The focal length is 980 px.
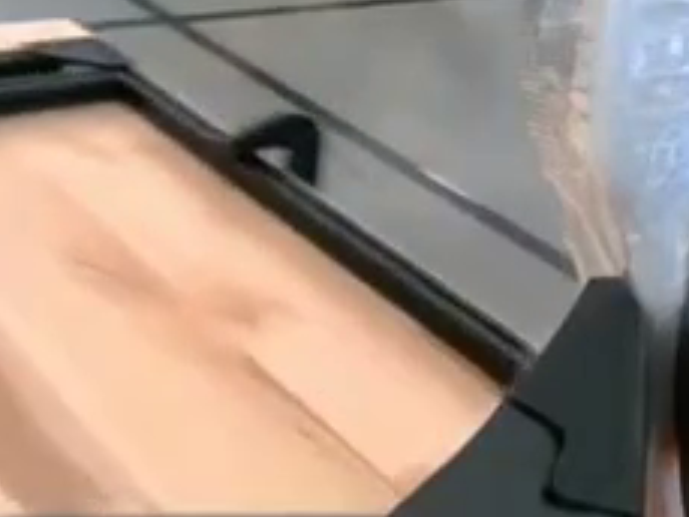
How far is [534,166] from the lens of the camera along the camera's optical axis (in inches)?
112.50

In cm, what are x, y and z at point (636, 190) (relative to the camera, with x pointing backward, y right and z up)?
(-9.6, 2.9, 0.7)

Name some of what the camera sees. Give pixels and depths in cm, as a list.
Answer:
- wrapped toothbrush (630, 124): 9.6 cm

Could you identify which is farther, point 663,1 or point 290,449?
point 290,449

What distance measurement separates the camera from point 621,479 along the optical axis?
6.3 cm

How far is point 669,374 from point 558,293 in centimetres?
224.1

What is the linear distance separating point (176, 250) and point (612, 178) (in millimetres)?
534

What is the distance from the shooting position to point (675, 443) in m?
0.089

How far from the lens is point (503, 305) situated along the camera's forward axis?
220.4 centimetres

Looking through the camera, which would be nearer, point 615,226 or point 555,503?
point 555,503

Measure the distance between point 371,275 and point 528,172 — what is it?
90.01 inches

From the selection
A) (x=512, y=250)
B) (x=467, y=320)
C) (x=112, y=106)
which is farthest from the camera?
(x=512, y=250)

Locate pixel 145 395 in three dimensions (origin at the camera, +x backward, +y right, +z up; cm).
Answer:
(-50.6, -9.0, -6.4)

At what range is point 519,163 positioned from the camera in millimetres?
2868

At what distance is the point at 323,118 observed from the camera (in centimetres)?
297.6

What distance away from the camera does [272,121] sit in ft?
2.292

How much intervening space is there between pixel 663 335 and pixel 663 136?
0.021 metres

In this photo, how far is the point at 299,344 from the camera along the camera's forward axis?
55.1 centimetres
